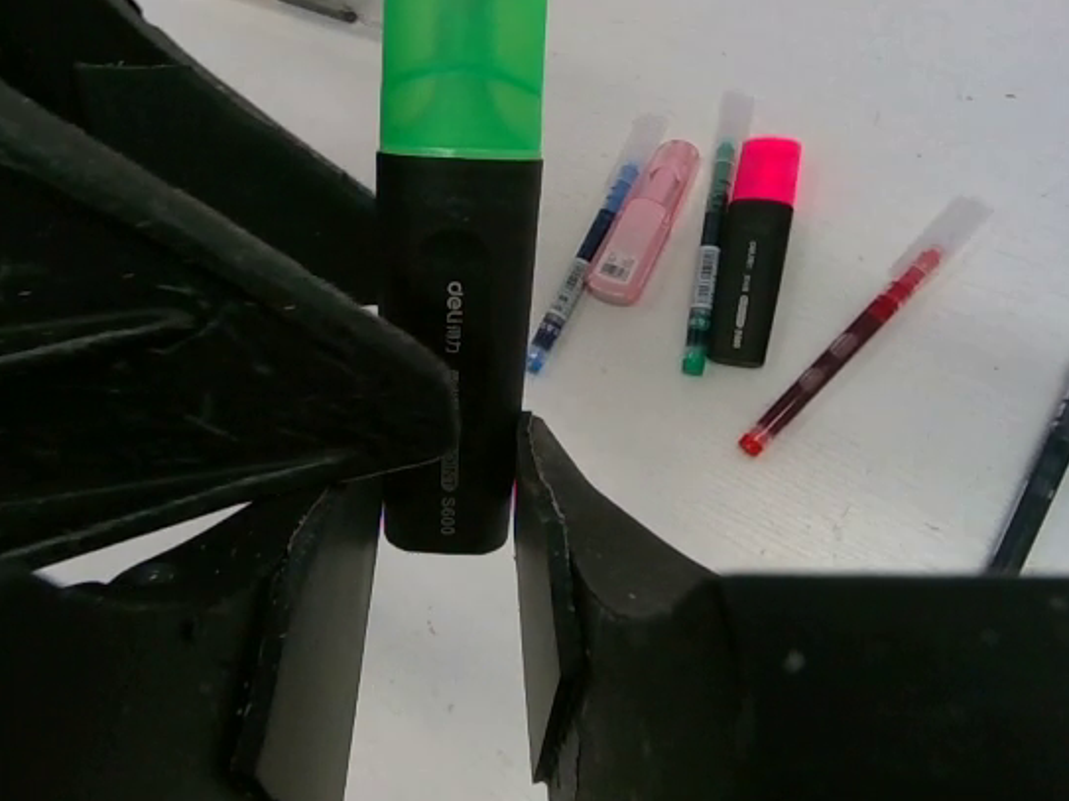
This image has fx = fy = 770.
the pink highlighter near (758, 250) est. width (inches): 1.0
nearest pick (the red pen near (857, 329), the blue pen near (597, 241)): red pen
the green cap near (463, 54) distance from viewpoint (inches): 4.6
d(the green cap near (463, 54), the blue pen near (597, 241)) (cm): 25.5
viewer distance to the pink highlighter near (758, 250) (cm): 33.0
